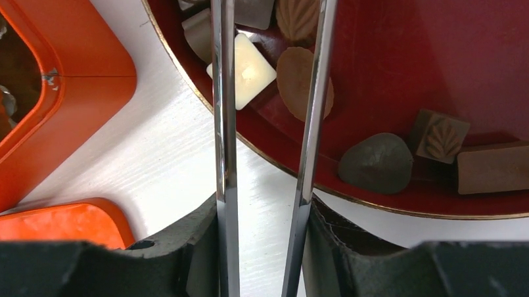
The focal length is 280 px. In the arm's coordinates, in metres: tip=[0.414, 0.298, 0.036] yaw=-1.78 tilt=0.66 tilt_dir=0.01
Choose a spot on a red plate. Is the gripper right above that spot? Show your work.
Red plate: at (447, 56)
Going straight down, the gripper lands at: (270, 176)
Offset right in the image ~ 0.086 m
Offset up in the image ~ 0.067 m
Image right, in the arm's axes = (cos(yaw), sin(yaw)) = (cos(-1.78), sin(-1.78)) = (-0.208, -0.978)
Image up, in the arm's axes = (-sin(yaw), cos(yaw)) = (0.978, -0.208)
Move = offset right * image right + offset up * image up = 0.086 * (-0.208, -0.978) + 0.067 * (0.978, -0.208) = (0.048, -0.098) m
Target = tip + move = (0.414, 0.298) + (0.048, -0.098) = (0.462, 0.200) m
Distance to move = sqrt(0.048**2 + (-0.098)**2) = 0.109 m
Lined up (within 0.02 m)? 0.109 >= 0.02, so no
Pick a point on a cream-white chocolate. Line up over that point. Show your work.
Cream-white chocolate: at (255, 72)
Going straight down, the gripper lands at: (270, 176)
Offset right in the image ~ -0.004 m
Offset up in the image ~ 0.059 m
Image right, in the arm's axes = (cos(yaw), sin(yaw)) = (cos(-1.78), sin(-1.78)) = (-0.208, -0.978)
Image up, in the arm's axes = (-sin(yaw), cos(yaw)) = (0.978, -0.208)
Move = offset right * image right + offset up * image up = -0.004 * (-0.208, -0.978) + 0.059 * (0.978, -0.208) = (0.059, -0.008) m
Target = tip + move = (0.414, 0.298) + (0.059, -0.008) = (0.473, 0.290) m
Distance to move = sqrt(0.059**2 + (-0.008)**2) = 0.060 m
Lined up to begin with (within 0.02 m)? 0.060 >= 0.02, so no
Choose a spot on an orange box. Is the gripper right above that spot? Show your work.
Orange box: at (83, 58)
Going straight down, the gripper lands at: (270, 176)
Offset right in the image ~ -0.087 m
Offset up in the image ~ 0.066 m
Image right, in the arm's axes = (cos(yaw), sin(yaw)) = (cos(-1.78), sin(-1.78)) = (-0.208, -0.978)
Image up, in the arm's axes = (-sin(yaw), cos(yaw)) = (0.978, -0.208)
Move = offset right * image right + offset up * image up = -0.087 * (-0.208, -0.978) + 0.066 * (0.978, -0.208) = (0.083, 0.071) m
Target = tip + move = (0.414, 0.298) + (0.083, 0.071) = (0.497, 0.369) m
Distance to move = sqrt(0.083**2 + 0.071**2) = 0.109 m
Lined up (within 0.02 m)? 0.109 >= 0.02, so no
